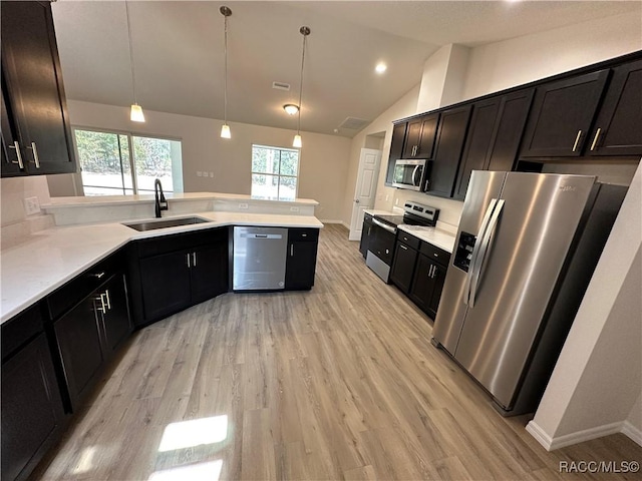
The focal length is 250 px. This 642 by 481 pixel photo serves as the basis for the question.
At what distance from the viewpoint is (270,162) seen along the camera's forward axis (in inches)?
279

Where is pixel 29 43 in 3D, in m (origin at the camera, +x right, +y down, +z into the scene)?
(-1.69, -1.14, 1.47)

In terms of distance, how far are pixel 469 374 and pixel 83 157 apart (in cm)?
798

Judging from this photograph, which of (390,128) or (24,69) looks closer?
(24,69)

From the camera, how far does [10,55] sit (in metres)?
1.35

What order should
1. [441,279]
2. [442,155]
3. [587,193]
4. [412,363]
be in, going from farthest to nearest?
[442,155], [441,279], [412,363], [587,193]

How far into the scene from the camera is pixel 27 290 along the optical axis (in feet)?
3.82

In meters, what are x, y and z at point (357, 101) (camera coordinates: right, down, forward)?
(0.74, -2.80, 5.09)

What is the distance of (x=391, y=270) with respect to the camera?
12.1ft

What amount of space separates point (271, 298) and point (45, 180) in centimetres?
233

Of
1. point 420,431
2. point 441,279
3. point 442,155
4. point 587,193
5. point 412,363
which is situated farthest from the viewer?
point 442,155

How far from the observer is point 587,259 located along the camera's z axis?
5.00ft

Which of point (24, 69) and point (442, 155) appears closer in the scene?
point (24, 69)

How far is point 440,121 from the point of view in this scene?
3.26 m

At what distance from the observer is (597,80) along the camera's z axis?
1729mm

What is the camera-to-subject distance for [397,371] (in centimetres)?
212

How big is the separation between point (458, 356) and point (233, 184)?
636 centimetres

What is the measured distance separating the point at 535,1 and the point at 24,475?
4476 mm

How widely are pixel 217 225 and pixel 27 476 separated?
80.2 inches

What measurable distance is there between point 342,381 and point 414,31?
389 cm

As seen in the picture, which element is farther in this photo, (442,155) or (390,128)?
(390,128)

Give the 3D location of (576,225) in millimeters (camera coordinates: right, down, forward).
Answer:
(1437, -82, 1421)

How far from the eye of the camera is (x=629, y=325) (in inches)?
56.3
